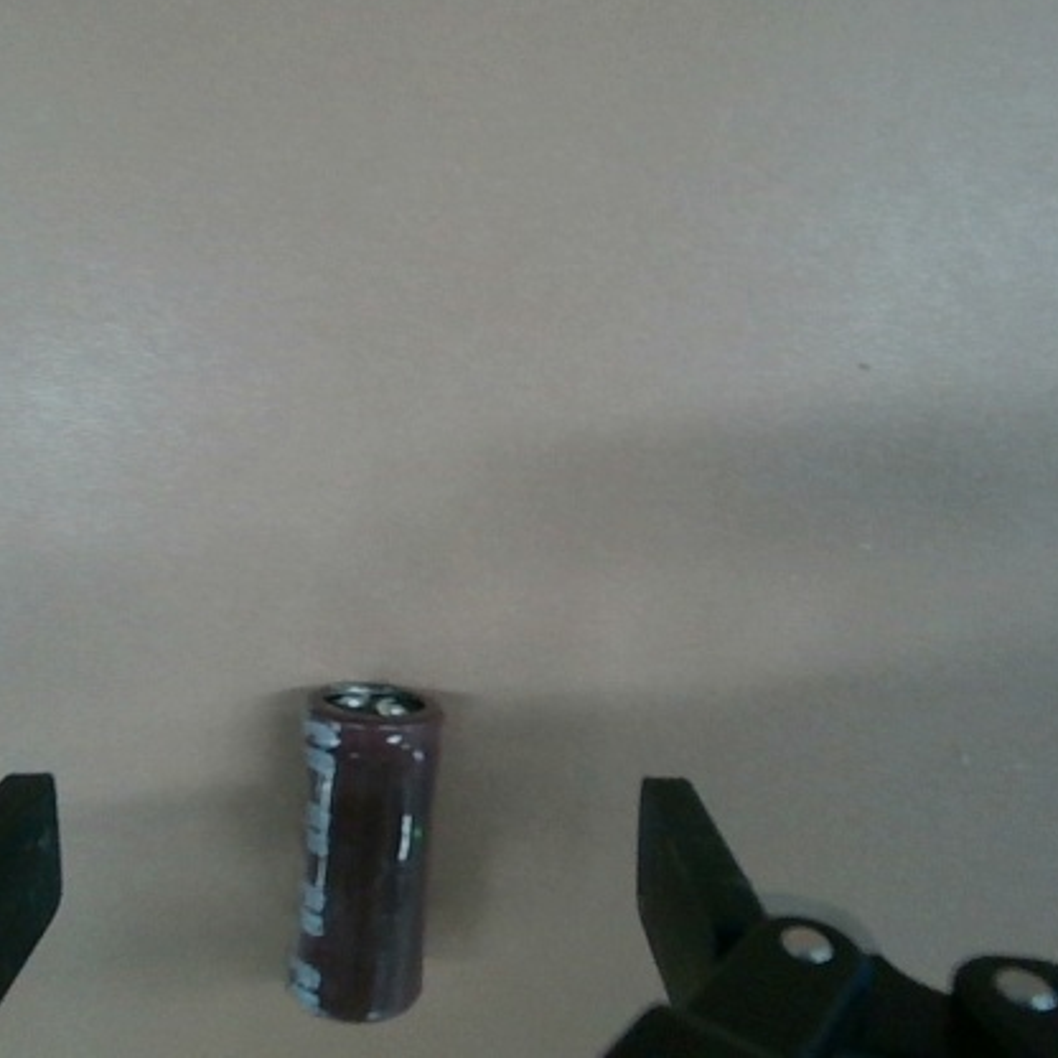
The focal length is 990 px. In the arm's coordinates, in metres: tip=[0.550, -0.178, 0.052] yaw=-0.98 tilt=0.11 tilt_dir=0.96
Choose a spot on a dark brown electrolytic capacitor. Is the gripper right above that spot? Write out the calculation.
Dark brown electrolytic capacitor: at (370, 733)
Where the gripper would land: (363, 775)
Offset right in the picture ~ 0.001 m
Offset up in the picture ~ 0.009 m
Picture right, in the arm's axes = (cos(yaw), sin(yaw)) = (cos(-0.98), sin(-0.98)) = (0.557, -0.830)
Picture up, in the arm's axes = (-sin(yaw), cos(yaw)) = (0.830, 0.557)
Move = offset right * picture right + offset up * picture up = 0.001 * (0.557, -0.830) + 0.009 * (0.830, 0.557) = (0.008, 0.004) m
New position = tip + move = (0.550, -0.178) + (0.008, 0.004) = (0.558, -0.174) m
Distance to move = sqrt(0.008**2 + 0.004**2) = 0.009 m
Lined up (within 0.02 m)? 0.009 < 0.02, so yes
